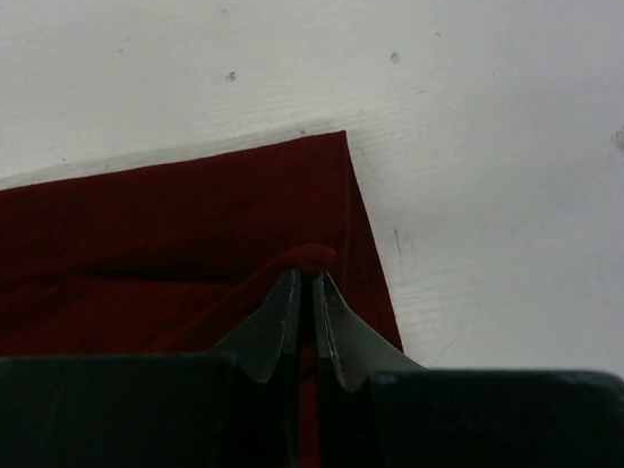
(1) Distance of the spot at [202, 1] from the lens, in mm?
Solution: Estimated at 195mm.
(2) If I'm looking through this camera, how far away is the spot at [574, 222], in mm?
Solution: I'd say 223mm.
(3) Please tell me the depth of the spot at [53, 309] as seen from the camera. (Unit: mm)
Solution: Roughly 201mm.
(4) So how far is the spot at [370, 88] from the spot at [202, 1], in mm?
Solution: approx 85mm
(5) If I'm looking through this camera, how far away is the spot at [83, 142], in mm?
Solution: Roughly 199mm.
